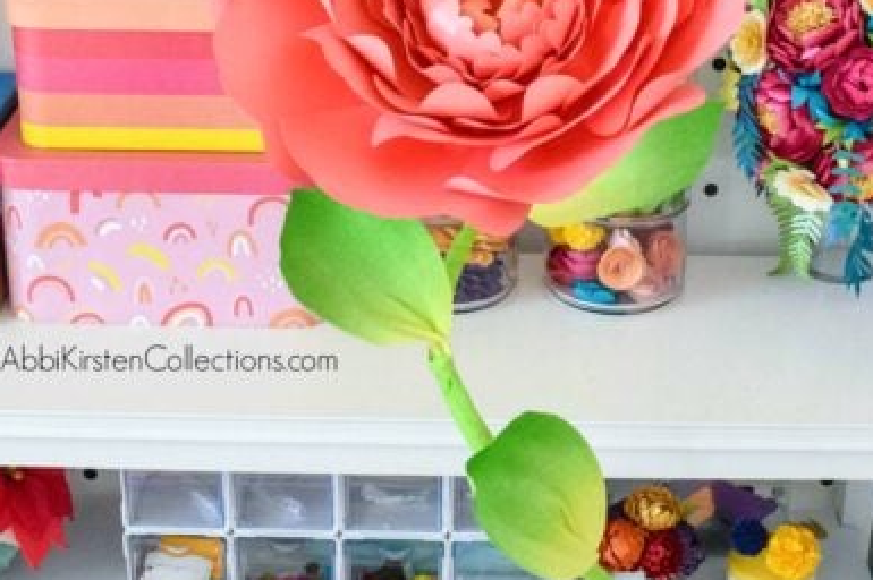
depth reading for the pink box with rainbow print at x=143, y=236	2.34 m.
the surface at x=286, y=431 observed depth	2.25 m.
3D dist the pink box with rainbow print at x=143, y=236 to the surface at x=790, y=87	0.55 m.
